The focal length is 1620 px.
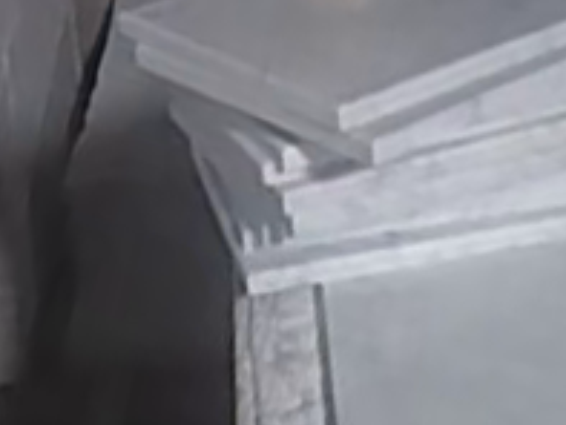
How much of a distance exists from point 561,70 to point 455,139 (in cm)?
5.4

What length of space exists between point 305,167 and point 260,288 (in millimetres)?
91

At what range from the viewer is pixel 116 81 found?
1.991 m

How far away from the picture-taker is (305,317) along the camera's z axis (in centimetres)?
69.4

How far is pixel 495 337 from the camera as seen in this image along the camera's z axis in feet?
2.106

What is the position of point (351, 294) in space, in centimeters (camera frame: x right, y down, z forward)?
(3.0, 3.5, 69.9)

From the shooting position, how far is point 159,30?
0.693m

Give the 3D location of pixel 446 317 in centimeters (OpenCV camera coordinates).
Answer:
(6.8, 4.3, 66.6)

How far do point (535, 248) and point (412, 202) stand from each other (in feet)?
0.210

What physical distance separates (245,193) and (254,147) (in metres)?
0.035

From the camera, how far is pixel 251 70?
641 mm

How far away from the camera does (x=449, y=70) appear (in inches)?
24.88

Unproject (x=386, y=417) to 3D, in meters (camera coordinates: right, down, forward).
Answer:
(0.038, 0.076, 0.600)

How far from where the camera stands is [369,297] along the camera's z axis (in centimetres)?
69.3

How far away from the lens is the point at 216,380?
1701mm

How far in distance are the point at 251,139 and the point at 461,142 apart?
3.39 inches

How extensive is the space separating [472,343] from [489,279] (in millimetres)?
58

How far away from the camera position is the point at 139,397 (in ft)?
5.757
